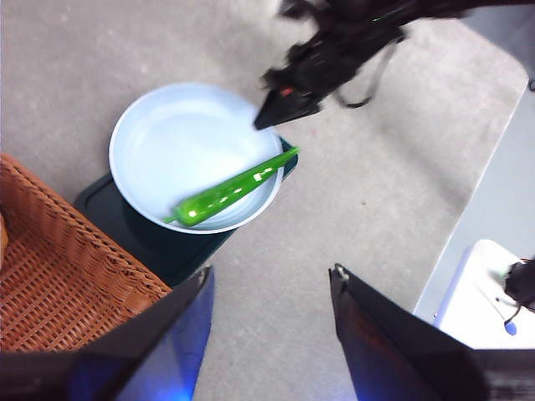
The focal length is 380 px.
Prompt: how far till the fingertips are even with the plate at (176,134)
Response: 15.7 in more.

Prompt: what depth is the pepper at
Response: 18.4 in or so.

Prompt: Sideways, where's the plate compared to the fingertips?
Response: Just about 5.2 in to the left.

Prompt: how much to nudge the hand left or right for the pepper
Response: It's 2.1 in to the left.

